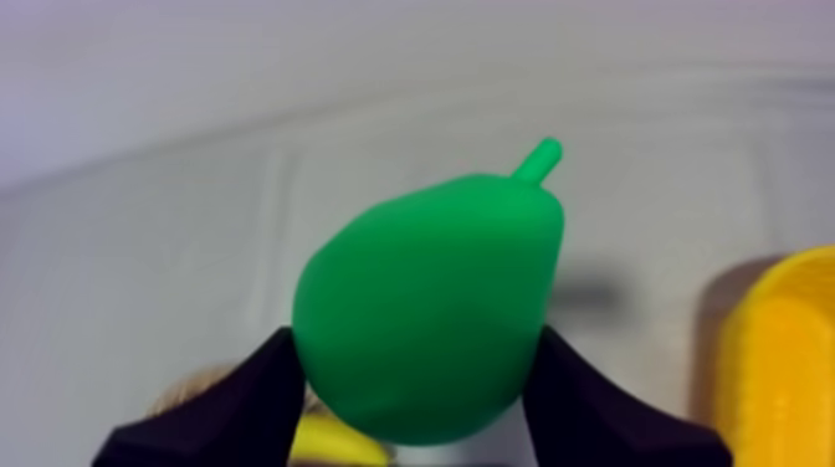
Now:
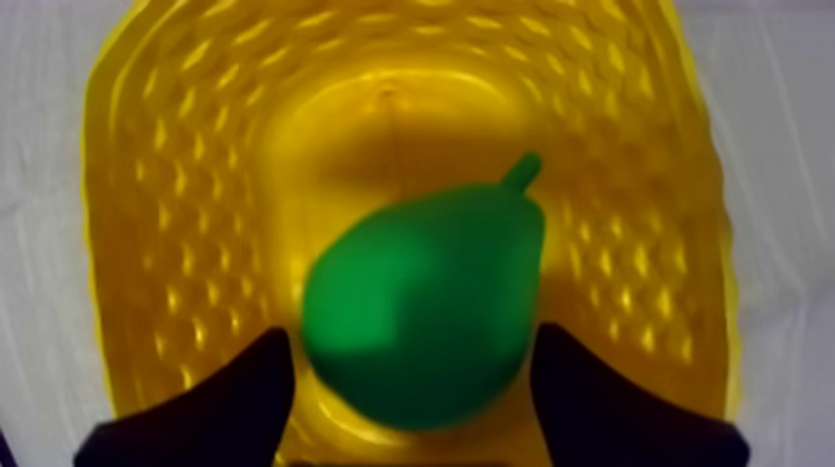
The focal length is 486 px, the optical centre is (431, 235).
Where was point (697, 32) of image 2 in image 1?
out of view
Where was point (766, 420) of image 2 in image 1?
out of view
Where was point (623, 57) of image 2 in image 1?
out of view
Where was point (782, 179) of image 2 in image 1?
out of view
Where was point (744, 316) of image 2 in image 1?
out of view
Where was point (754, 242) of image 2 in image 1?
out of view
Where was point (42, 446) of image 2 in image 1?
out of view
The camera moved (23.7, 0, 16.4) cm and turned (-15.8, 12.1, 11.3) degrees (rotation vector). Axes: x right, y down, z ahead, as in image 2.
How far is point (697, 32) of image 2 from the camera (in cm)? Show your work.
Same point in image 1: out of view, so can't triangulate
Estimated depth ≈ 22.3 cm
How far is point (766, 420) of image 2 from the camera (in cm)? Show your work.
Same point in image 1: out of view, so can't triangulate
Estimated depth ≈ 21.0 cm
